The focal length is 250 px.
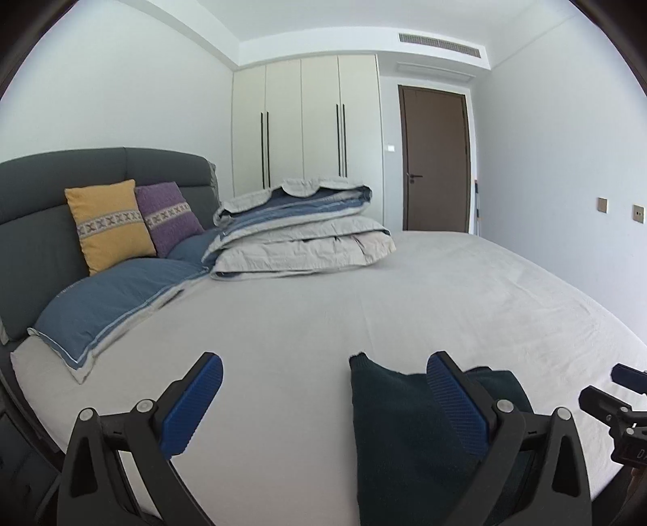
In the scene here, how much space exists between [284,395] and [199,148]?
84.08 inches

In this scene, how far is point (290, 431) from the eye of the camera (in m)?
0.288

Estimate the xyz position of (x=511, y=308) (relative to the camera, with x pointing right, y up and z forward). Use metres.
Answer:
(0.522, -0.080, 0.544)

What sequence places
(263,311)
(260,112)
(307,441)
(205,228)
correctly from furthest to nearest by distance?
1. (260,112)
2. (205,228)
3. (263,311)
4. (307,441)

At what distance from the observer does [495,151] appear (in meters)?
1.884

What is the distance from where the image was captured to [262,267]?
0.872m

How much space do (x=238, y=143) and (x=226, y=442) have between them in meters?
2.677

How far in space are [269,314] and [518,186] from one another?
235.2 cm

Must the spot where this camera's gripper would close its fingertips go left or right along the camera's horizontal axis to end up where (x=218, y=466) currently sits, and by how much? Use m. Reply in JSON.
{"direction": "left", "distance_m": 0.134}

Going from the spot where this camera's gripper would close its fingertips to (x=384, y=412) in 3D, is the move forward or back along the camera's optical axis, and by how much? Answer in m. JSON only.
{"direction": "forward", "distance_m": 0.137}

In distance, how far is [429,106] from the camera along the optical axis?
2226mm

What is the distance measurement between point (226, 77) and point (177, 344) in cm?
279.2

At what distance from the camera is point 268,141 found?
7.192ft

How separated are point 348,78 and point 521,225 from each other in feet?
7.146

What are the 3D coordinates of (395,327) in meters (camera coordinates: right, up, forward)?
(0.157, -0.106, 0.529)

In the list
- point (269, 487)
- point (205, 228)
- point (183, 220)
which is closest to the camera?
point (269, 487)

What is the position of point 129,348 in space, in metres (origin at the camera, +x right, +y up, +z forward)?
(-0.474, -0.169, 0.444)

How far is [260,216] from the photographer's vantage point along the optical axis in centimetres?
93.6

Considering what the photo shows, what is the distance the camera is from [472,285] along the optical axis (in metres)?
0.705

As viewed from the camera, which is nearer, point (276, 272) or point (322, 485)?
point (322, 485)

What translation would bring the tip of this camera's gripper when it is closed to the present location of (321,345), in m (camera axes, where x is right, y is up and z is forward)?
(-0.006, -0.097, 0.352)

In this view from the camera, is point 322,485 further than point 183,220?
No

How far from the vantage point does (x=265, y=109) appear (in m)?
2.074

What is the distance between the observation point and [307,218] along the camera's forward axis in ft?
3.004

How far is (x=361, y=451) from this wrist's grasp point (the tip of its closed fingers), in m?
0.185

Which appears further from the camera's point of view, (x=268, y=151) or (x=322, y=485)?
(x=268, y=151)

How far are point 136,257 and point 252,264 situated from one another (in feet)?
1.821
